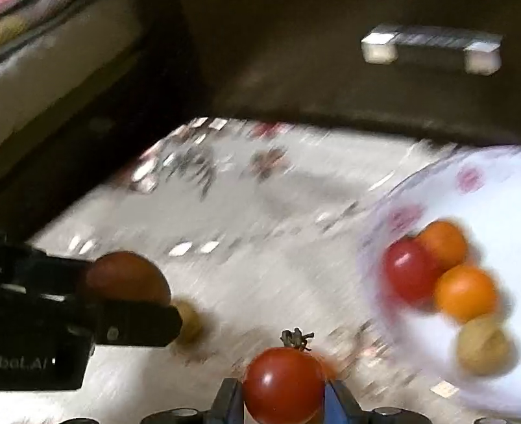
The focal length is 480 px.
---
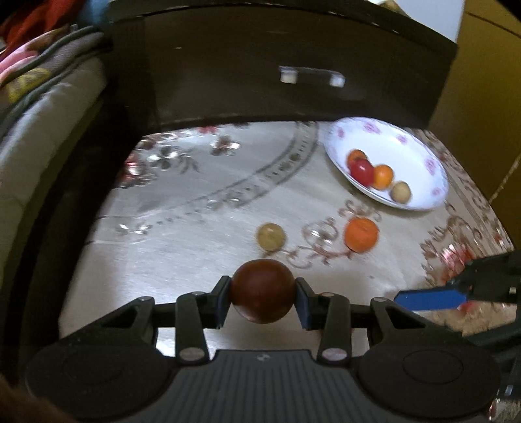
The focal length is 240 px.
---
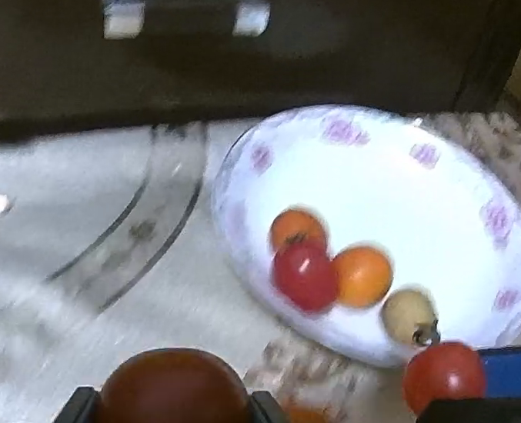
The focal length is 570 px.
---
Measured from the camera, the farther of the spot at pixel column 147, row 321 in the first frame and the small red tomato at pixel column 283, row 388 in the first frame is the spot at pixel column 147, row 321 in the first frame.
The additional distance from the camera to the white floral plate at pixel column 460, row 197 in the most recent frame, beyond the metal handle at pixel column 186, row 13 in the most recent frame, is 4.5 cm.
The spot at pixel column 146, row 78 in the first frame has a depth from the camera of 48.7 cm.
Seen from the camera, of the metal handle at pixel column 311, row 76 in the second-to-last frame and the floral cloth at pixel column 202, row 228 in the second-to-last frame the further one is the metal handle.
